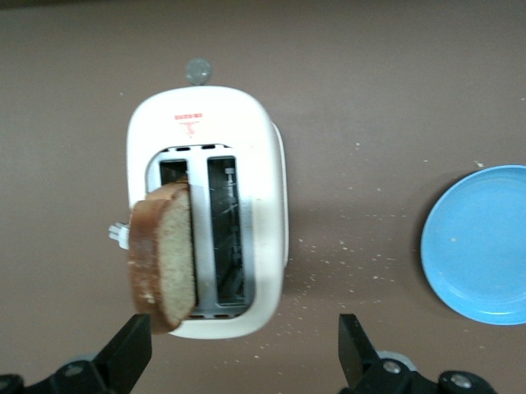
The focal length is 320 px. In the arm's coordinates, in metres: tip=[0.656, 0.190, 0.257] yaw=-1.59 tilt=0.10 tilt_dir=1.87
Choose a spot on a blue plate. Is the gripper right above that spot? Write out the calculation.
Blue plate: pixel (473, 237)
Spot straight below the gripper: (265, 260)
Offset right in the picture ≈ 0.251 m
Offset up in the picture ≈ -0.020 m (measured parallel to the ground, though from here the point appears above the landing spot)
Picture right, in the arm's axes = (cos(yaw), sin(yaw)) = (cos(-1.59), sin(-1.59)) = (-0.019, -1.000)
Picture up, in the arm's axes = (-sin(yaw), cos(yaw)) = (1.000, -0.019)
Move = offset right × picture right + offset up × picture up = 0.251 × (-0.019, -1.000) + (-0.020) × (1.000, -0.019) = (-0.025, -0.251) m
Goal = tip + move = (0.656, 0.190) + (-0.025, -0.251) = (0.631, -0.061) m
Length of the move = √((-0.025)² + (-0.251)²) = 0.252 m
Lined up (within 0.02 m)? 0.252 ≥ 0.02, so no
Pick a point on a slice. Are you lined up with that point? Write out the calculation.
Slice: pixel (159, 252)
Spot straight below the gripper: (265, 260)
Offset right in the picture ≈ -0.061 m
Offset up in the picture ≈ 0.025 m
Picture right, in the arm's axes = (cos(yaw), sin(yaw)) = (cos(-1.59), sin(-1.59)) = (-0.019, -1.000)
Picture up, in the arm's axes = (-sin(yaw), cos(yaw)) = (1.000, -0.019)
Move = offset right × picture right + offset up × picture up = -0.061 × (-0.019, -1.000) + 0.025 × (1.000, -0.019) = (0.026, 0.061) m
Goal = tip + move = (0.656, 0.190) + (0.026, 0.061) = (0.682, 0.251) m
Length of the move = √(0.026² + 0.061²) = 0.066 m
Lined up (within 0.02 m)? 0.066 ≥ 0.02, so no
